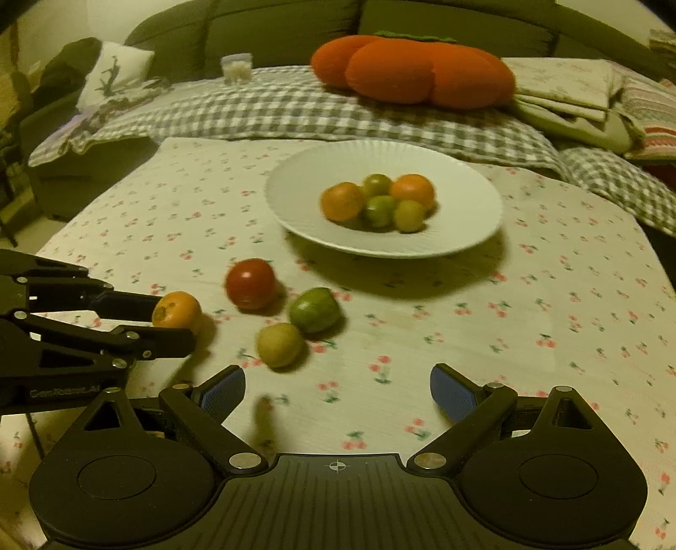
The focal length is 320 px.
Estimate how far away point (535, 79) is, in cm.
44.9
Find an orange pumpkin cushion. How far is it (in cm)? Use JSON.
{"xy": [402, 71], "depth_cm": 34.9}
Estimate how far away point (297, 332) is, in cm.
18.1
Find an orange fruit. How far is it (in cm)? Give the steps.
Position in the image: (341, 201)
Endpoints: (322, 211), (362, 193)
Size in the image = sqrt((362 - 322)^2 + (211 - 193)^2) = 44 px
Physical size: about 3.6 cm
Distance = focal length * physical size / size in the image = 320 * 3.6 / 44 = 26.2 cm
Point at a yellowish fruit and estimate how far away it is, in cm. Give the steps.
Position in the image: (280, 342)
Endpoints: (257, 351), (303, 339)
Size in the image = sqrt((303 - 257)^2 + (351 - 339)^2) = 48 px
Physical size: about 2.8 cm
Distance = focal length * physical size / size in the image = 320 * 2.8 / 48 = 18.7 cm
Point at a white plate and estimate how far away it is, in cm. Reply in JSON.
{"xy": [468, 214], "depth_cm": 25.2}
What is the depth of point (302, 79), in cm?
54.8
